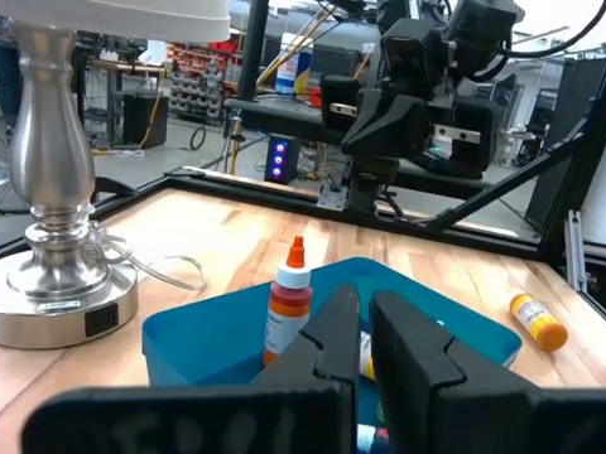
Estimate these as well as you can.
Prompt: Which way and how far, on each of its three axes, should the hand travel to reach the teal tray at (203, 336) in cm?
Response: 11.7 left, then 14.1 down, then 19.0 forward

Prompt: What's the along-axis gap between the gripper tips and the orange-topped bottle at (291, 291) in cm? Leave out the unit.
Response: 18.8

Prompt: How much lateral travel brings the tool tip in line with the orange-topped bottle at (291, 291) in cm?
Response: 4.3 left

